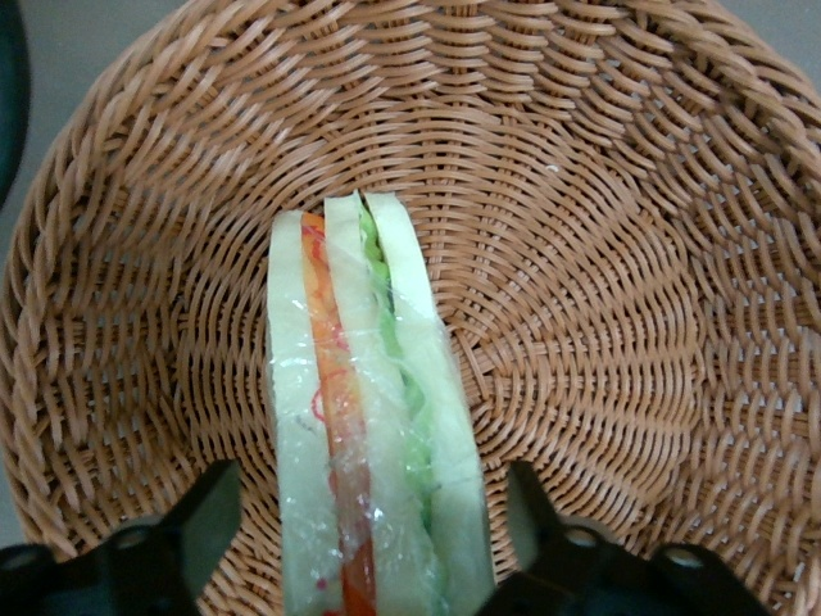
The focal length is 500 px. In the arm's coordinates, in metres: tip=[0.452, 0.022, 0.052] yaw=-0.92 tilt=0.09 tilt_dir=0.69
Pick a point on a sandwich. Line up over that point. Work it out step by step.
Sandwich: at (372, 451)
Where the gripper would land: (377, 474)
Gap right in the image ≈ 0.002 m
Gap up in the image ≈ 0.022 m
Image right, in the arm's axes = (cos(yaw), sin(yaw)) = (cos(-0.92), sin(-0.92)) = (0.606, -0.796)
Image up, in the arm's axes = (-sin(yaw), cos(yaw)) = (0.796, 0.606)
Move = gap right × image right + gap up × image up = 0.002 × (0.606, -0.796) + 0.022 × (0.796, 0.606) = (0.019, 0.012) m
Target = tip + move = (0.452, 0.022) + (0.019, 0.012) = (0.471, 0.034) m
Length of the move = √(0.019² + 0.012²) = 0.022 m
Lined up before the move (within 0.02 m)? 0.022 ≥ 0.02, so no
